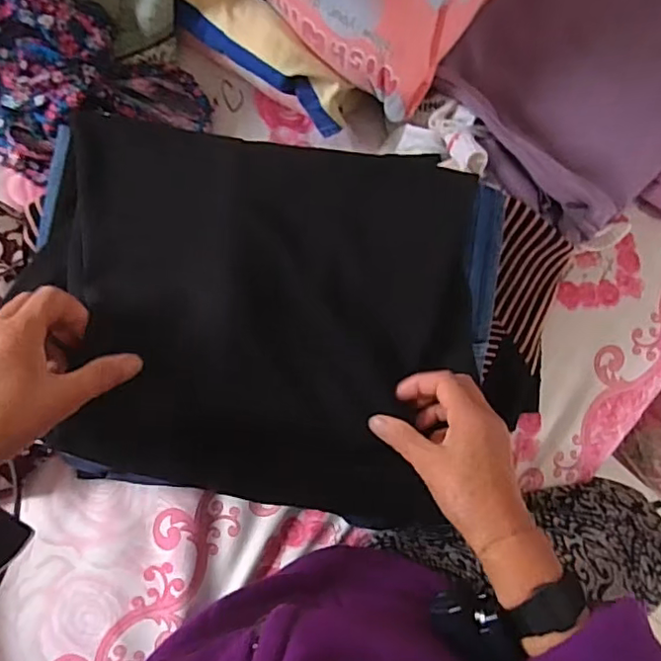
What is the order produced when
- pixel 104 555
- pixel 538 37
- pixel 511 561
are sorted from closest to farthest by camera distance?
pixel 511 561, pixel 104 555, pixel 538 37

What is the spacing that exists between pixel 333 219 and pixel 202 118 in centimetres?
22.9

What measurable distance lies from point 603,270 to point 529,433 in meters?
0.186

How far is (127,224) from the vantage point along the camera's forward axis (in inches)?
16.98

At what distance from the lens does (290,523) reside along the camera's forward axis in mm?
543

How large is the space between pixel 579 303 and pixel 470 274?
0.563 ft

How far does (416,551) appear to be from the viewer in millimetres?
473

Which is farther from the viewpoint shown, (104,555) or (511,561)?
(104,555)

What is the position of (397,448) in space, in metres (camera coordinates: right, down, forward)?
(0.049, 0.088, 0.414)

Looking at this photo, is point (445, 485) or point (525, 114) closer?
point (445, 485)

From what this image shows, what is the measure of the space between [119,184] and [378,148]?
27.6cm

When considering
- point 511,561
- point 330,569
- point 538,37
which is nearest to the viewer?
point 511,561

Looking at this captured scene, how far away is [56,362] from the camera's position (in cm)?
41.1

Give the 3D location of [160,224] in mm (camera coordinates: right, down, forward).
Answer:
(-124, -75, 430)

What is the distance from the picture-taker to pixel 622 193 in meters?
0.605

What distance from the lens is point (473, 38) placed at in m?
0.625

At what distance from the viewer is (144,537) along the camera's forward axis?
512 millimetres

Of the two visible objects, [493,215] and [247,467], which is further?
[493,215]

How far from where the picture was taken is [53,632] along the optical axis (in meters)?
0.479

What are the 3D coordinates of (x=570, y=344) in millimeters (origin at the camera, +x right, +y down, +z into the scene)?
(244, 16, 581)

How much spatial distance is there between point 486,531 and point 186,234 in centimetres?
29.4

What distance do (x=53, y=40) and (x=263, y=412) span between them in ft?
1.158

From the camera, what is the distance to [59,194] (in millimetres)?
462
